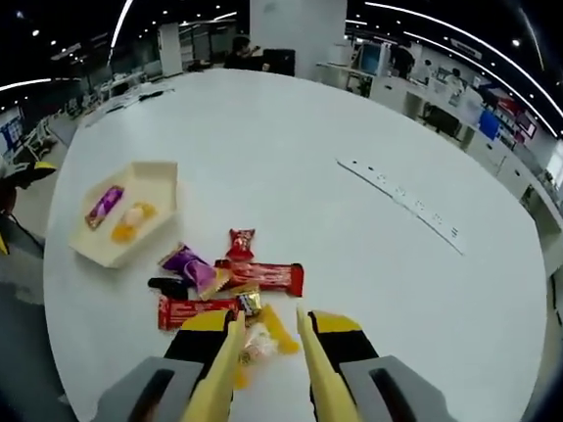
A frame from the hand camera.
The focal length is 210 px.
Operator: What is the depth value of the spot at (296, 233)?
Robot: The spot at (296, 233) sits about 25.7cm away.
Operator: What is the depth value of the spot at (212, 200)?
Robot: The spot at (212, 200) sits about 29.0cm away.
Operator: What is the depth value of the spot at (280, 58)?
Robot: The spot at (280, 58) sits about 211.8cm away.
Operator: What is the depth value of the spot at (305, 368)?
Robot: The spot at (305, 368) sits about 14.8cm away.
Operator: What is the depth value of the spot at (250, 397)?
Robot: The spot at (250, 397) sits about 12.5cm away.
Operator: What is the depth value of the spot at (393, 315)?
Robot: The spot at (393, 315) sits about 18.3cm away.
